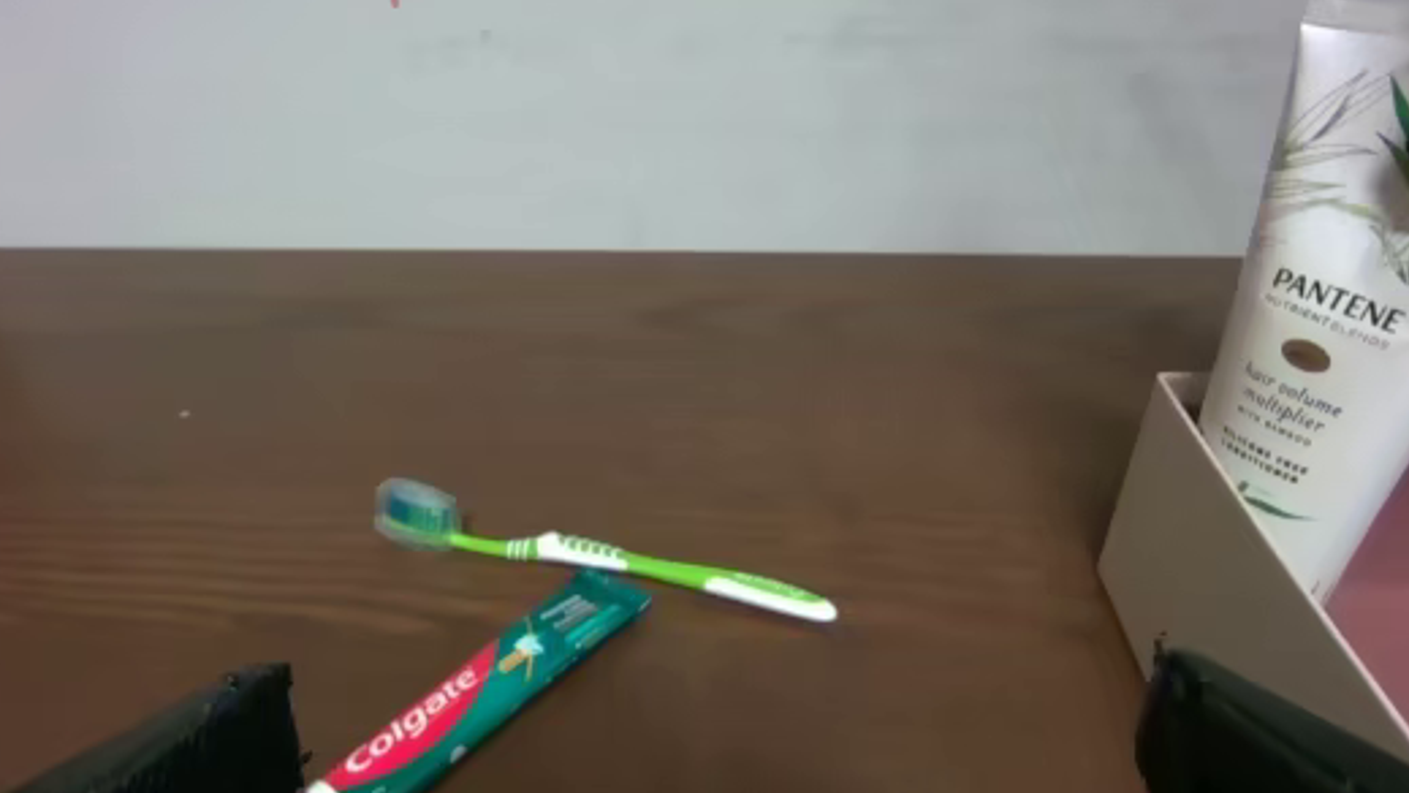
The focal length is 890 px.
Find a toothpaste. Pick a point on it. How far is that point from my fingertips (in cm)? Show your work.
Where the fingertips would meet: pixel (693, 702), depth ≈ 9.5 cm
Toothpaste: pixel (378, 780), depth ≈ 25.3 cm
Forward = object depth − fingertip depth = 25.3 − 9.5 = 15.8 cm
Right of the fingertips ≈ -9.3 cm
Down from the fingertips ≈ 7.9 cm
Straight-line distance = √(forward² + right² + down²) = √(15.8² + (-9.3)² + 7.9²) = 20.0 cm
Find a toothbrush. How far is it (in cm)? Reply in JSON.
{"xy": [414, 509], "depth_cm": 35.8}
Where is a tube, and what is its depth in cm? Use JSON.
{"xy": [1391, 267], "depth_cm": 21.6}
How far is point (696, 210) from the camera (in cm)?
60.6
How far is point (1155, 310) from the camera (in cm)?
54.4
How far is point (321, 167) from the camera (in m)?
0.60
